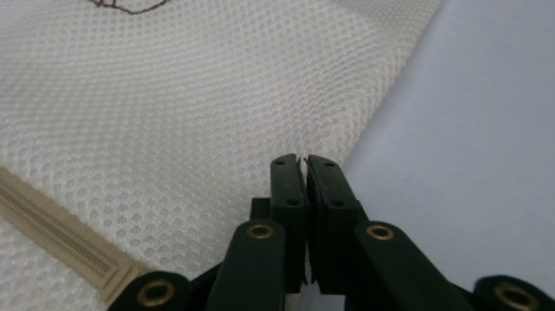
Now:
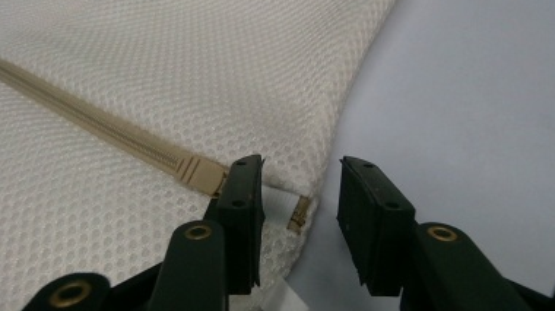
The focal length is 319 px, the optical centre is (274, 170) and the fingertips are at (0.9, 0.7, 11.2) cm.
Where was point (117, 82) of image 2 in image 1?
[48, 143]
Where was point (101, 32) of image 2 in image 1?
[42, 67]
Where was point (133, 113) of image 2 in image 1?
[63, 190]
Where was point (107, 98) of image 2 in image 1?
[29, 165]
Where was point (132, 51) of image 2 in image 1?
[75, 97]
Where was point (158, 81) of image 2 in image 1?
[94, 142]
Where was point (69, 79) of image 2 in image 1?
out of view
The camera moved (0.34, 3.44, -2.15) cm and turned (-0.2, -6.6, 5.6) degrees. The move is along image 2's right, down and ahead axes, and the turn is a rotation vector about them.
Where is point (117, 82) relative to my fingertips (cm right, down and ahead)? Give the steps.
Same point in image 1: (48, 143)
Lens distortion: small
Corrected for the turn = (48, 143) rotated by (0.2, 6.6, -5.6) degrees = (98, 163)
Disparity in y = 163 - 82 = 81 px
Pixels from centre = 163 - 170 = -7 px
Depth = (focal length × move down - pixels from centre × move ahead) / disparity = (319 × 3.44 - (-7) × (-2.15)) / 81 = (1097.36 - 15.05) / 81 = 1082.31 / 81 = 13.4 cm
Right of the camera = (x - centre x) × depth / focal length = (117 - 274) × 13.4 / 319 = -6.6 cm
Down from the camera = (y - centre y) × depth / focal length = (82 - 170) × 13.4 / 319 = -3.7 cm
From the fingertips = (right, down, depth) - fingertips = (-6.6, -3.7, 13.4) - (0.9, 0.7, 11.2) = (-7.5, -4.4, 2.2) cm
If I closed now, would that point be between the fingertips? no
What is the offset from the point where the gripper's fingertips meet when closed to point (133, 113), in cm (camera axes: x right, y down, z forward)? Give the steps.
Same point in image 1: (63, 190)
Lens distortion: small
Corrected for the turn = (63, 190) rotated by (0.2, 6.6, -5.6) degrees = (115, 205)
Disparity in y = 205 - 113 = 92 px
Pixels from centre = 205 - 170 = 35 px
Depth = (focal length × move down - pixels from centre × move ahead) / disparity = (319 × 3.44 - 35 × (-2.15)) / 92 = (1097.36 - (-75.25)) / 92 = 1172.61 / 92 = 12.7 cm
Right of the camera = (x - centre x) × depth / focal length = (133 - 274) × 12.7 / 319 = -5.6 cm
Down from the camera = (y - centre y) × depth / focal length = (113 - 170) × 12.7 / 319 = -2.3 cm
From the fingertips = (right, down, depth) - fingertips = (-5.6, -2.3, 12.7) - (0.9, 0.7, 11.2) = (-6.5, -3.0, 1.5) cm
If I closed now, would that point be between the fingertips? no
